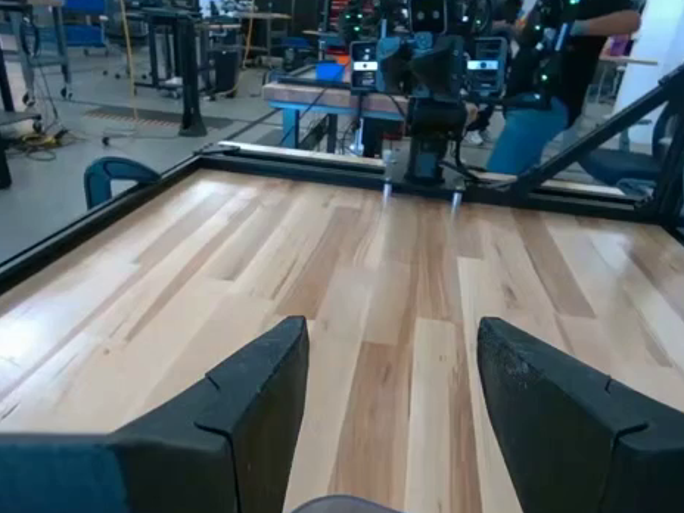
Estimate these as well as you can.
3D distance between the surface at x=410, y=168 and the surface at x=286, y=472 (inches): 27.1
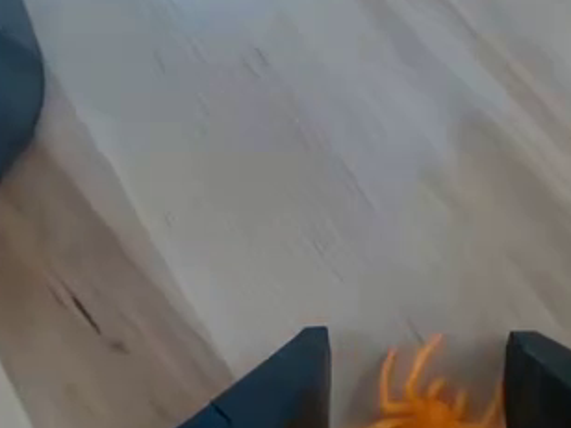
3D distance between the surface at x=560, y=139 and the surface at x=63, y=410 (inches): 4.3
